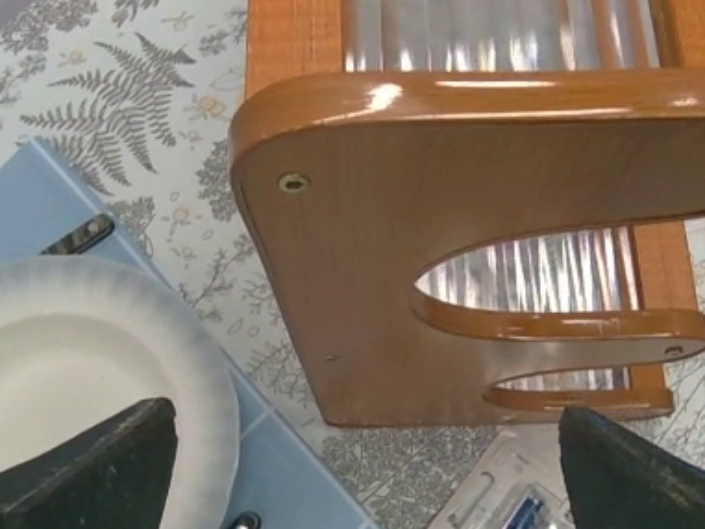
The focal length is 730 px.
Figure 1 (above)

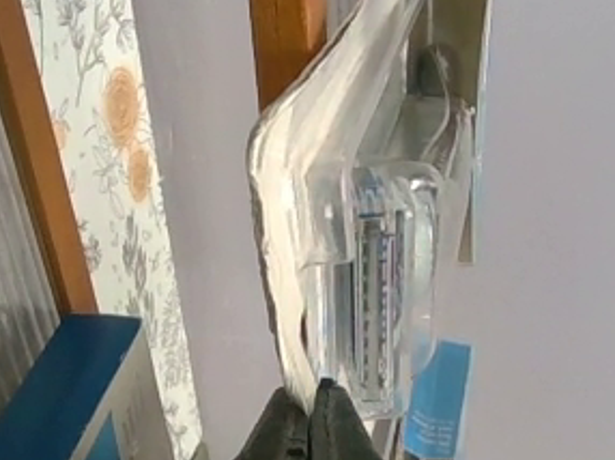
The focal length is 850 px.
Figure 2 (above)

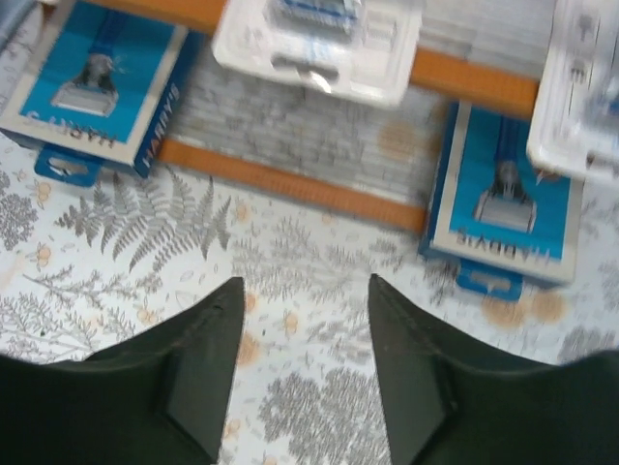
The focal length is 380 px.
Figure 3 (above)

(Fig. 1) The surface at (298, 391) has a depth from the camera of 41.7 cm.
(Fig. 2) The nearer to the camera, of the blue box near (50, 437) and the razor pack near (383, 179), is the razor pack.
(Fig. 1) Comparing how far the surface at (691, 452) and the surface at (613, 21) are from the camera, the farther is the surface at (691, 452).
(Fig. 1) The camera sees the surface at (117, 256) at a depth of 44.6 cm.
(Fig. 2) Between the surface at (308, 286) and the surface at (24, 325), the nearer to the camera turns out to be the surface at (308, 286).
